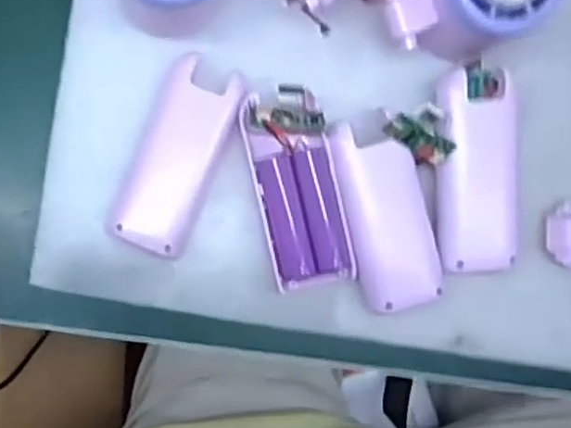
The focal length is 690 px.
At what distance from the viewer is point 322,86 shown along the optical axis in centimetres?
40.3

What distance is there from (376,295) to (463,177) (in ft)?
0.255

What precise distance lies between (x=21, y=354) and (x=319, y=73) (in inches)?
10.71

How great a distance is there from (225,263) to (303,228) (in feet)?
0.151

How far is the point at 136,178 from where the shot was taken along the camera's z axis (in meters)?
0.370

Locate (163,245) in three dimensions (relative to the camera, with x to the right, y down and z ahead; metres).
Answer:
(-0.065, 0.017, 0.364)

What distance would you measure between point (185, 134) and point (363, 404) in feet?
1.227

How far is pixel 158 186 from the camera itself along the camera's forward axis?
1.210 ft

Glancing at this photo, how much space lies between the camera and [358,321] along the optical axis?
396mm

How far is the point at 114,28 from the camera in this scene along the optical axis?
372 millimetres

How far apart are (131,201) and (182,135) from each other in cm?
4.4

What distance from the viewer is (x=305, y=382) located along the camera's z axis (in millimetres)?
604

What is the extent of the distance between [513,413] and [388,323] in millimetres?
302

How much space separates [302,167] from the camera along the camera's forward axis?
378 mm

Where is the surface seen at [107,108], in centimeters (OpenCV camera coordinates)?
(-9.6, -5.5, 37.2)

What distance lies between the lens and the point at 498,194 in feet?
1.308

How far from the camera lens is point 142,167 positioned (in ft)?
1.217

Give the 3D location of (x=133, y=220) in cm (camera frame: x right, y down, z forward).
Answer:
(-8.1, 0.3, 36.3)
